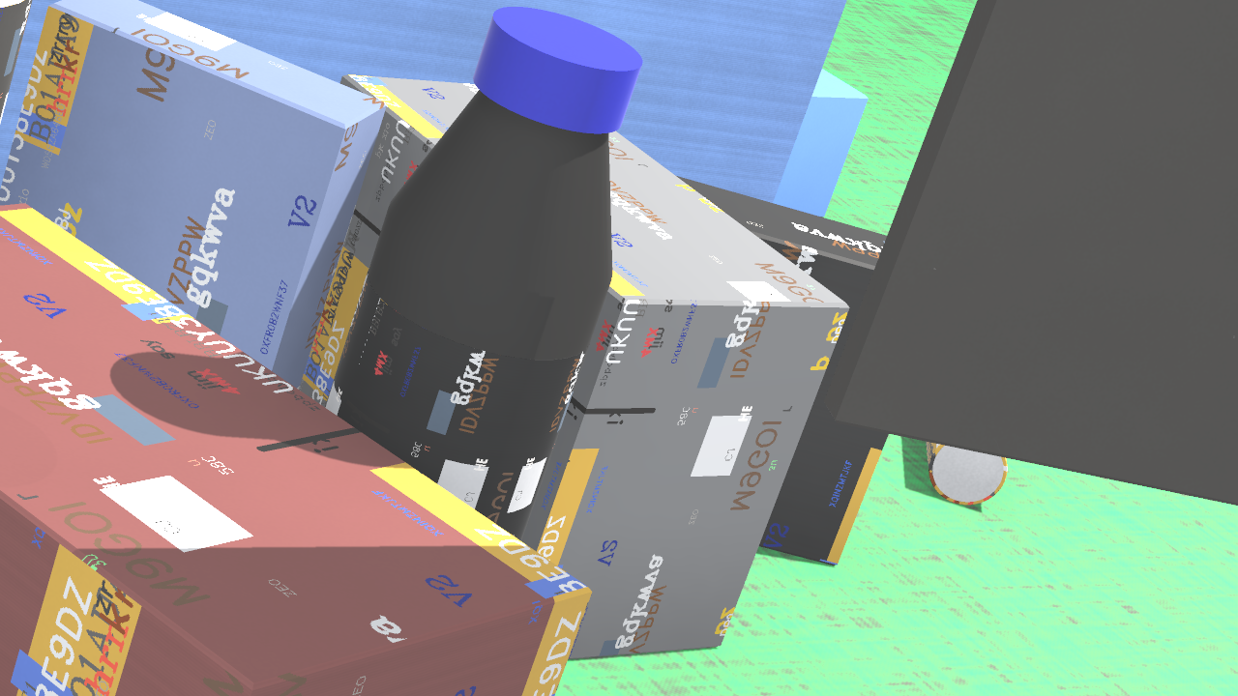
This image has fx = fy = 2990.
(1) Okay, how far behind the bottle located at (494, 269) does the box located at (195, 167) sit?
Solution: 9.0 centimetres
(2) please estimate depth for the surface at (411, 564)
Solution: 53.6 centimetres
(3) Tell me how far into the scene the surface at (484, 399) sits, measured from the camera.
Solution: 57.4 centimetres
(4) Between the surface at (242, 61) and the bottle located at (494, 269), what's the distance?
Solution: 12.2 centimetres
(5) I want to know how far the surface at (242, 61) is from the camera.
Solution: 65.9 centimetres
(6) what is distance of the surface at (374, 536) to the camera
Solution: 54.1 centimetres
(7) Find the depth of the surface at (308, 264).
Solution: 65.6 centimetres
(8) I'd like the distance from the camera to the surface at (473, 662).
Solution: 53.0 centimetres
